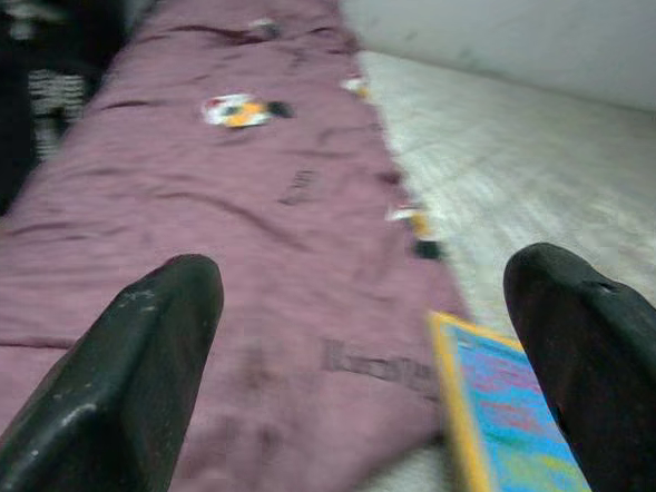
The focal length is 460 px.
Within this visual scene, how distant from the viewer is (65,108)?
93.8 cm

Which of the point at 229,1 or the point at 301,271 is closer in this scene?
the point at 301,271

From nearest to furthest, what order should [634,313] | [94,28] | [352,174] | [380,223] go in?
[634,313], [380,223], [352,174], [94,28]

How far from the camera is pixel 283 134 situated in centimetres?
65.8

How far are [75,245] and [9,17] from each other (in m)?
0.769

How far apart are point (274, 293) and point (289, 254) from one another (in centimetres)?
8.7

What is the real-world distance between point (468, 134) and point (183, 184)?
0.617 meters

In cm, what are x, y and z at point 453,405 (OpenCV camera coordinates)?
(8.6, 10.9, 30.7)

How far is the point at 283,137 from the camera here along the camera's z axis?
0.651m

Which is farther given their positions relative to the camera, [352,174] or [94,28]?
[94,28]

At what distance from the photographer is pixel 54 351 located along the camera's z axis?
29.8cm

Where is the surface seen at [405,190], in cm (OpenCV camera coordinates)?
(10.5, -7.4, 61.1)

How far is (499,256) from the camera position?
1.813 feet

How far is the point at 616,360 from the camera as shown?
6.5cm

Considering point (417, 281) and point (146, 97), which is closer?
point (417, 281)

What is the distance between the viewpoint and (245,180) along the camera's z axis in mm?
531

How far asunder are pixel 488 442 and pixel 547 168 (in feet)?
2.276

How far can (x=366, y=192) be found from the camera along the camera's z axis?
56.0cm

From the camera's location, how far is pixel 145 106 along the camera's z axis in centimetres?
64.6

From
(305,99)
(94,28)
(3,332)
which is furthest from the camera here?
(94,28)

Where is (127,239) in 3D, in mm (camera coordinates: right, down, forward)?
(-179, -5, 408)

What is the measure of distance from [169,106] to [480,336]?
0.531m

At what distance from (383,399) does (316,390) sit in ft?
0.149
